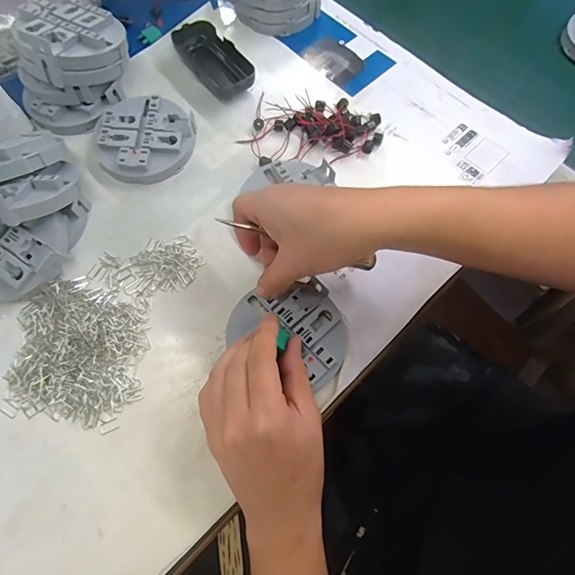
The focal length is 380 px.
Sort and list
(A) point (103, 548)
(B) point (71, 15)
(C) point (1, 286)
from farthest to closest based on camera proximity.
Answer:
1. (B) point (71, 15)
2. (C) point (1, 286)
3. (A) point (103, 548)

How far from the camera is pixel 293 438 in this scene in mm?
257

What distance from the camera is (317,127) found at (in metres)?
0.41

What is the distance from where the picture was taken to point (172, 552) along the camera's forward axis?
0.933 ft

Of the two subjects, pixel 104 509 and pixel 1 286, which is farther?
pixel 1 286

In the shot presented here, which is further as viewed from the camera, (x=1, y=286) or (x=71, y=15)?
(x=71, y=15)

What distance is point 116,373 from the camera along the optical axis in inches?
13.05

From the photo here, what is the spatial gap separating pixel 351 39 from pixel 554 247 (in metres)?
0.37

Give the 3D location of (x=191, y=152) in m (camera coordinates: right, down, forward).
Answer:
(-0.103, -0.145, 0.412)

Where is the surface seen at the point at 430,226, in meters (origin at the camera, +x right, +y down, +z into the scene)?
(0.093, -0.040, 0.251)

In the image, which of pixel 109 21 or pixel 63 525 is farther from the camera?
pixel 109 21

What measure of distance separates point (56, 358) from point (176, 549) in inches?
7.16

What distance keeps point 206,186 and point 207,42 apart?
0.640 ft

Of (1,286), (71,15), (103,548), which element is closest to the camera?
(103,548)

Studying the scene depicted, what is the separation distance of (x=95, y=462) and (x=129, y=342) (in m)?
0.10

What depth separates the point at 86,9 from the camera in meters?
0.40

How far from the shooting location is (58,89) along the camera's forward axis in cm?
39.3

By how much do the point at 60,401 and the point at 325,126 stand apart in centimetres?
36.4

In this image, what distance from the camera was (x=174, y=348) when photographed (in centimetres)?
34.4

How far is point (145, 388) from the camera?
0.33 metres

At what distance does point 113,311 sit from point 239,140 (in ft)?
0.74

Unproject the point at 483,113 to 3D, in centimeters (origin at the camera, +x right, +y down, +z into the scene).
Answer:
(22.1, -19.5, 43.2)

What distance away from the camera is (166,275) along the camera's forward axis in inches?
14.44
